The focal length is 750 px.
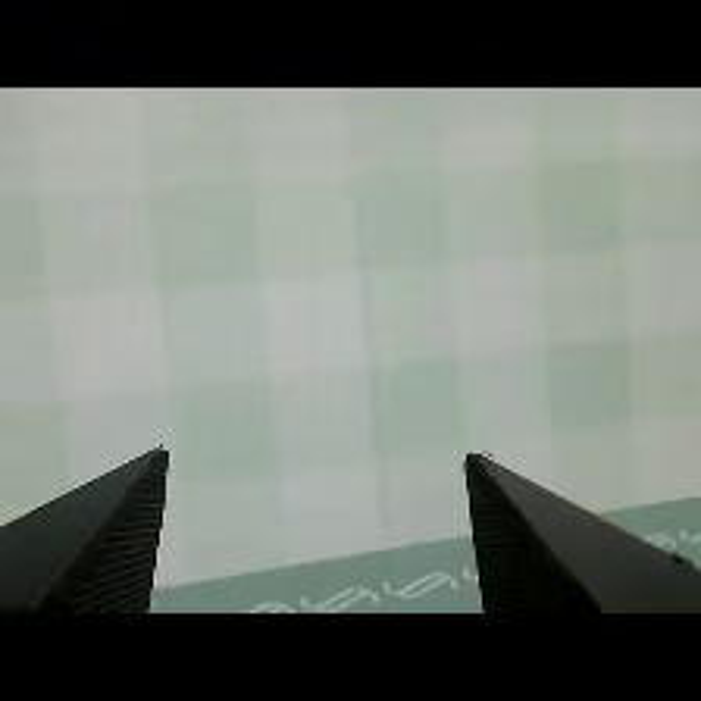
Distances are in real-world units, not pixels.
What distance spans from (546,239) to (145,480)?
0.249 meters

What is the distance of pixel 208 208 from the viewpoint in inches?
11.28

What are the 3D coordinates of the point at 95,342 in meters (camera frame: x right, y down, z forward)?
(-0.086, -0.007, 0.280)

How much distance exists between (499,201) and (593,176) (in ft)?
0.146

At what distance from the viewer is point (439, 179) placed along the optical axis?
1.001 feet

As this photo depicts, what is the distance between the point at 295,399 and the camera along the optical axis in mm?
298

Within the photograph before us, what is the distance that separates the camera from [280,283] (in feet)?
0.963

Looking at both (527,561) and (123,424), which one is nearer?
(527,561)

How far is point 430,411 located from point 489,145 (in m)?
0.112

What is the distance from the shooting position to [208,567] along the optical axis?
0.971ft

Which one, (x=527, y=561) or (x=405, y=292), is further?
(x=405, y=292)

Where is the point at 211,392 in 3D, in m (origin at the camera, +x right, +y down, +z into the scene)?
(-0.045, 0.012, 0.291)

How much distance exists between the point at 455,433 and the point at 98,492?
0.229 m

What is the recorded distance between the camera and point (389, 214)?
0.302m

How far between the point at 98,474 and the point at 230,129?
0.459 ft

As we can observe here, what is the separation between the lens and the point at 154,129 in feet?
0.922

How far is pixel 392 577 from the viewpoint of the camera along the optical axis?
313 millimetres

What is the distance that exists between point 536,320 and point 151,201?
164 mm

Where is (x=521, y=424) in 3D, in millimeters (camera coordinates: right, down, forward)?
(83, 26, 320)

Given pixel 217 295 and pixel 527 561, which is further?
pixel 217 295

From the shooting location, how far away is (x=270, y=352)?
294 millimetres
